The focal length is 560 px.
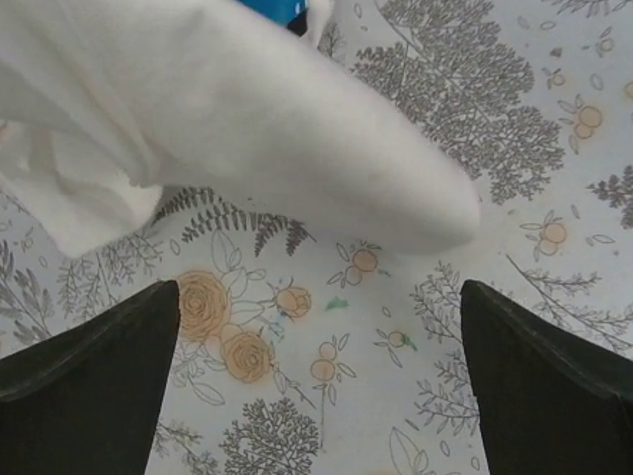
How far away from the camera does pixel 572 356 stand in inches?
3.66

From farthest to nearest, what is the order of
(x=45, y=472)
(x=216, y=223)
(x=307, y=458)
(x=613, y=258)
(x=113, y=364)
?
(x=216, y=223)
(x=307, y=458)
(x=613, y=258)
(x=113, y=364)
(x=45, y=472)

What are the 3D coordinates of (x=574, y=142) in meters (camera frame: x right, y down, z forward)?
(0.127, -0.047, 0.272)

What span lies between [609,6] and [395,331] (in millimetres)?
195

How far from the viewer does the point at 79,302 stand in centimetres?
33.5

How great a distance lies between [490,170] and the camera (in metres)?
0.282

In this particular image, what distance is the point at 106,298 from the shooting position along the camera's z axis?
33.1 cm

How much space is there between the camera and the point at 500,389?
11.6 centimetres

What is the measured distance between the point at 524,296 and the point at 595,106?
10.0 centimetres

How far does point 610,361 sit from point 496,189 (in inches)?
7.81

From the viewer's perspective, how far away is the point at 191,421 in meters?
0.310

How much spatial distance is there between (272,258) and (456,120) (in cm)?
12.1

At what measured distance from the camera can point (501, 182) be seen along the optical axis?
11.01 inches

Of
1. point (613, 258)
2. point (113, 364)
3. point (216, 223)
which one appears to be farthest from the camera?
point (216, 223)

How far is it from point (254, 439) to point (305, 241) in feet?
0.357

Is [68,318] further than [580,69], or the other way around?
[68,318]

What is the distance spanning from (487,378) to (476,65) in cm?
20.8

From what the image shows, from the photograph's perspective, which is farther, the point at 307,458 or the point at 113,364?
the point at 307,458

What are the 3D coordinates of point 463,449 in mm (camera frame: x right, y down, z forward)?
(71, 103, 273)

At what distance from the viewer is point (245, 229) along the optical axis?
0.313 m

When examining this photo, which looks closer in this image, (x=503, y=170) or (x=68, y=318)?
(x=503, y=170)

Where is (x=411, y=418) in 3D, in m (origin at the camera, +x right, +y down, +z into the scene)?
(0.047, 0.090, 0.281)

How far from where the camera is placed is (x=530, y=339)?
0.331ft
